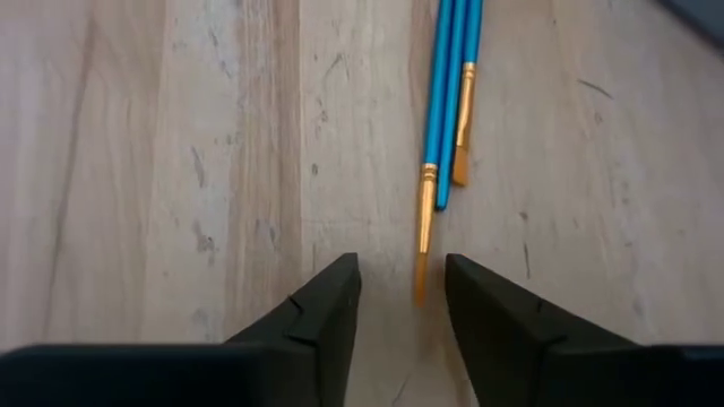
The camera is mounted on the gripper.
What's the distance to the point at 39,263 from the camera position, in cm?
9.5

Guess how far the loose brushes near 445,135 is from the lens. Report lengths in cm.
10.5

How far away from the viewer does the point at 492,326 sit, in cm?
7.4

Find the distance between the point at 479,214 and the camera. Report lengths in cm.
10.4

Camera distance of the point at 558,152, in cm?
10.8

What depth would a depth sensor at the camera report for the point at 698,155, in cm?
11.1

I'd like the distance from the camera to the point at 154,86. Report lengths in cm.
10.5

